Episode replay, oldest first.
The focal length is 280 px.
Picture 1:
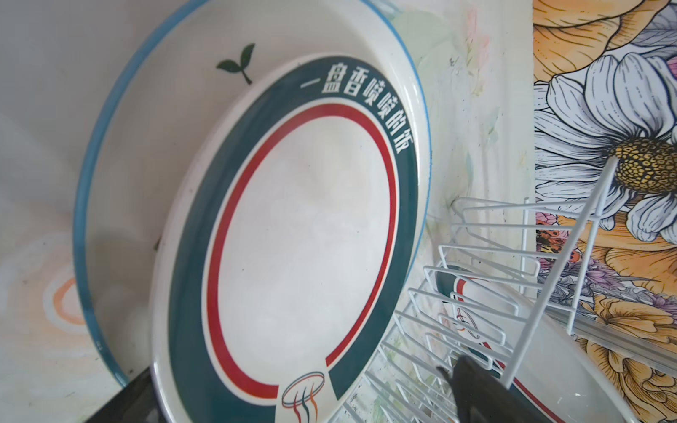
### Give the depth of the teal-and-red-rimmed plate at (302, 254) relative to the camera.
Around 15.0 cm

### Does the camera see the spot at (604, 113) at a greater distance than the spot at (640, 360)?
No

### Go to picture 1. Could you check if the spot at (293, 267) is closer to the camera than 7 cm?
No

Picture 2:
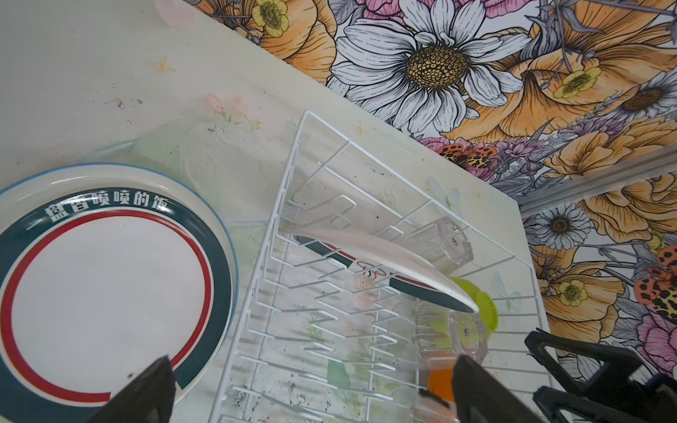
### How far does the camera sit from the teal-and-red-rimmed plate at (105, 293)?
Around 22.4 cm

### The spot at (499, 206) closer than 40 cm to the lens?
No

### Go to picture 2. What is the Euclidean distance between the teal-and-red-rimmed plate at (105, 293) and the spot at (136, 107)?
Around 19.8 cm

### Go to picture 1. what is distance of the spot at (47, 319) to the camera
Around 10.1 cm

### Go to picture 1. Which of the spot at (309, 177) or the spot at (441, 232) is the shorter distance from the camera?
The spot at (309, 177)

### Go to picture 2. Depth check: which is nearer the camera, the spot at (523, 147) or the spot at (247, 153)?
The spot at (247, 153)

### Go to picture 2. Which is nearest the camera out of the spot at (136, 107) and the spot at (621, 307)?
The spot at (136, 107)

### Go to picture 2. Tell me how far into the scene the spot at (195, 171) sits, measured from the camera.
Around 32.5 cm

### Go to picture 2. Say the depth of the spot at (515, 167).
Around 76.3 cm

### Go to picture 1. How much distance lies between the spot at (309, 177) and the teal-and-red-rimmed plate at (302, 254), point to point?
Around 3.8 cm

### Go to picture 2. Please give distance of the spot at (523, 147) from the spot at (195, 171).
Around 70.6 cm

